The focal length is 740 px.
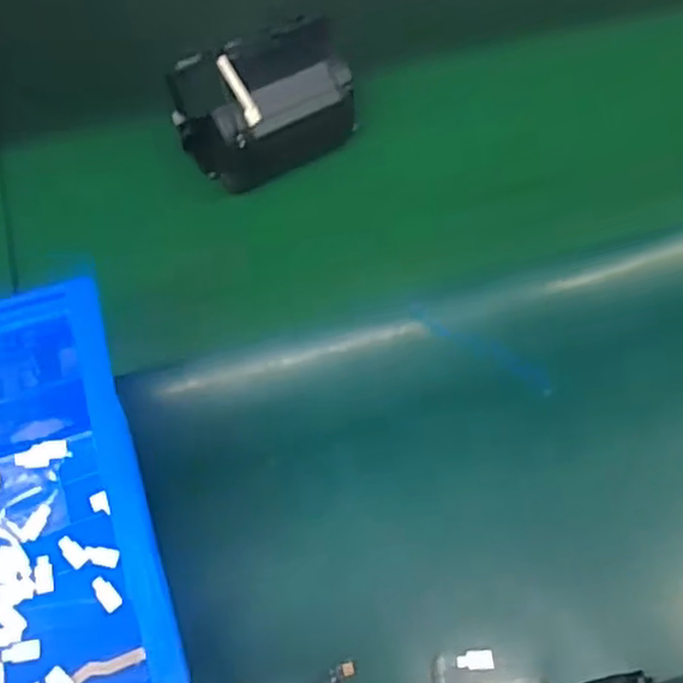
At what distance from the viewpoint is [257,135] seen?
297 mm

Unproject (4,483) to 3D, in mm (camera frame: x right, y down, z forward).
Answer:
(-107, 45, 233)

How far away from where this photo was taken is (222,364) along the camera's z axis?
261 millimetres

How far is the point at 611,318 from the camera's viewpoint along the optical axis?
0.888ft

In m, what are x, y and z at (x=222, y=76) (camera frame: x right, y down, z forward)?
(-0.047, -0.106, 0.292)

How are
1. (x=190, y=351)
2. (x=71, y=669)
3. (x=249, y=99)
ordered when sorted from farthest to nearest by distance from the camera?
(x=249, y=99) > (x=190, y=351) > (x=71, y=669)

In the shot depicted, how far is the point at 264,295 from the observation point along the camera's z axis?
28.9 centimetres

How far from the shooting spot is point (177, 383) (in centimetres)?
25.4

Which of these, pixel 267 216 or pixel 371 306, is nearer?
pixel 371 306

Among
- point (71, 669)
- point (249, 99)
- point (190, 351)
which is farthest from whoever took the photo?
point (249, 99)

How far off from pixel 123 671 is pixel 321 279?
156 millimetres

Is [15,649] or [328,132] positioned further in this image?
[328,132]

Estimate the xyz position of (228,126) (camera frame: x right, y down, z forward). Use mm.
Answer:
(-45, -86, 293)

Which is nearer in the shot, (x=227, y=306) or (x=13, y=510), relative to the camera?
(x=13, y=510)

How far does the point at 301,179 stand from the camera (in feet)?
1.104

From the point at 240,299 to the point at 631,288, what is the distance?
0.148 meters

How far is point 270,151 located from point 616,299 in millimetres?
148

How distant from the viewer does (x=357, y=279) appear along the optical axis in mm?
297

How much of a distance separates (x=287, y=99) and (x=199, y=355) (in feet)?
0.376

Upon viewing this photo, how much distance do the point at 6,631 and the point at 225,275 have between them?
0.482 ft

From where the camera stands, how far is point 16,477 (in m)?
0.234

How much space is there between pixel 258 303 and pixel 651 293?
14.7 centimetres

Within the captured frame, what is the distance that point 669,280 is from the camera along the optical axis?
27.5 centimetres
